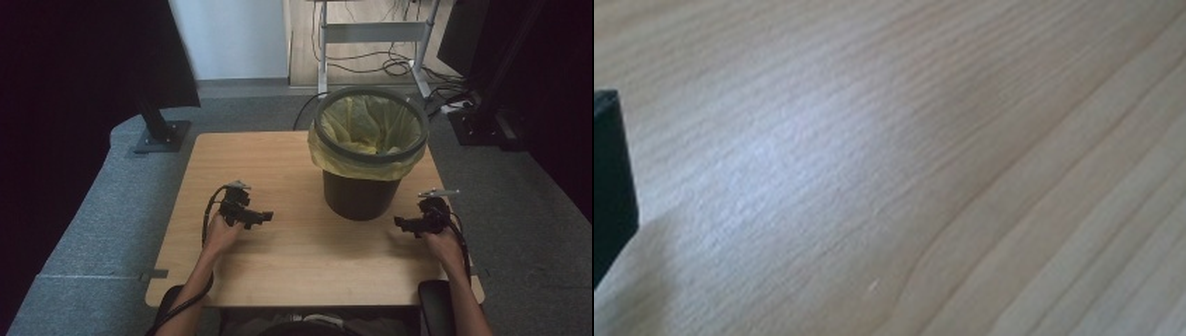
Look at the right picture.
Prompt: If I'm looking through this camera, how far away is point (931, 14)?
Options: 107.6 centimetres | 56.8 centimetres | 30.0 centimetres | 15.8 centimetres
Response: 15.8 centimetres

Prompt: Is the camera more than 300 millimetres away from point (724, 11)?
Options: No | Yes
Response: No

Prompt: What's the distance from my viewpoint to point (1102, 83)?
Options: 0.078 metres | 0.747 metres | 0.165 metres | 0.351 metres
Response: 0.165 metres

